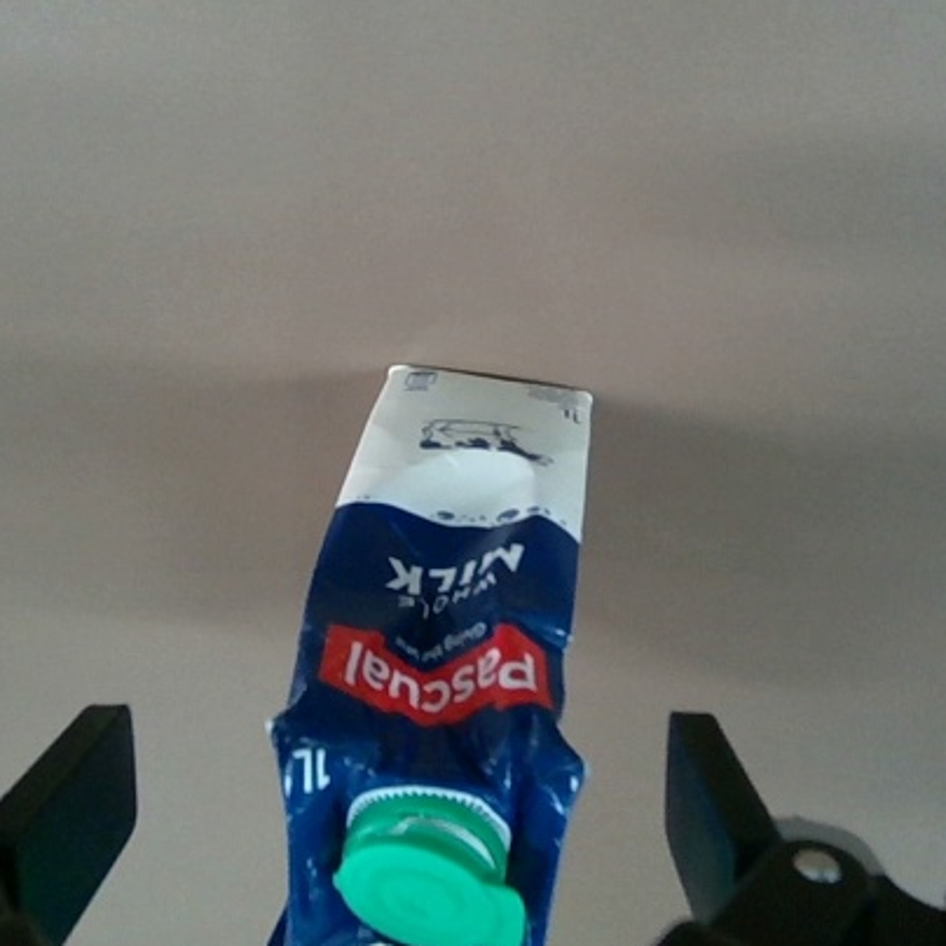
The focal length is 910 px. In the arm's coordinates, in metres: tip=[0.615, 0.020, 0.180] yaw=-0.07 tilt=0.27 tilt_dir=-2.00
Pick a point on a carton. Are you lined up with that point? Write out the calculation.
Carton: at (453, 638)
Going straight down, the gripper lands at: (439, 594)
Error right in the image ~ 0.005 m
Error up in the image ~ -0.002 m
Image right, in the arm's axes = (cos(yaw), sin(yaw)) = (cos(-0.07), sin(-0.07)) = (0.998, -0.070)
Image up, in the arm's axes = (-sin(yaw), cos(yaw)) = (0.070, 0.998)
Move = error right * image right + error up * image up = 0.005 * (0.998, -0.070) + (-0.002) * (0.070, 0.998) = (0.005, -0.002) m
Goal = tip + move = (0.615, 0.020) + (0.005, -0.002) = (0.620, 0.018) m
Length of the move = sqrt(0.005**2 + (-0.002)**2) = 0.005 m
Lined up (within 0.02 m)? 0.005 < 0.02, so yes
